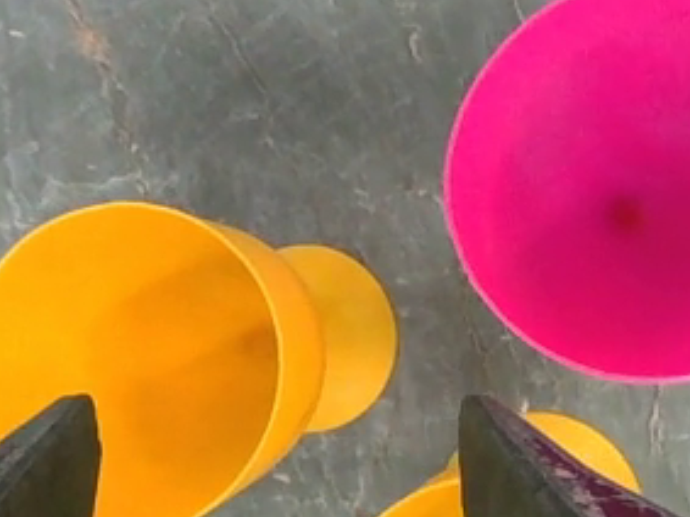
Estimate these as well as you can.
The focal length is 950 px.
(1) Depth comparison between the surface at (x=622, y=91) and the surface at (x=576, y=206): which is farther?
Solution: The surface at (x=576, y=206)
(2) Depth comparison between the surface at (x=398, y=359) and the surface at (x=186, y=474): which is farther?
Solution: The surface at (x=398, y=359)
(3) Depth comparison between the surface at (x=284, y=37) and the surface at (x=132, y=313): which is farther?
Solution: The surface at (x=284, y=37)
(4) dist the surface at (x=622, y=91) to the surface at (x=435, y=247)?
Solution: 13.1 cm
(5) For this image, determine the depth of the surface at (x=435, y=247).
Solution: 37.2 cm
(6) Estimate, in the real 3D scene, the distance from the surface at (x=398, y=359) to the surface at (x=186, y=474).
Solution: 12.9 cm
